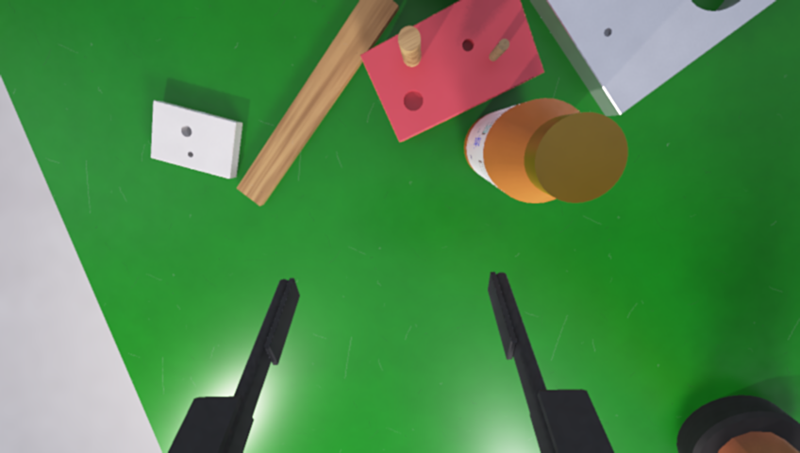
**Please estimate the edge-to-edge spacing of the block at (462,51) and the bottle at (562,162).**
About 0.9 centimeters.

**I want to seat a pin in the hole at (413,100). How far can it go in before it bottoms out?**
About 0.4 centimeters.

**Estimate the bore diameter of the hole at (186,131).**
About 0.8 centimeters.

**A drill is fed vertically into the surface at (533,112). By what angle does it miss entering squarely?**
About 69°.

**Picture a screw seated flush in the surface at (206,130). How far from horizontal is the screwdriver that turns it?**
About 90°.

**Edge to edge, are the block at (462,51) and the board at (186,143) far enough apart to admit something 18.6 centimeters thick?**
No.

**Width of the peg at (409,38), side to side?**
About 1.0 centimeters.

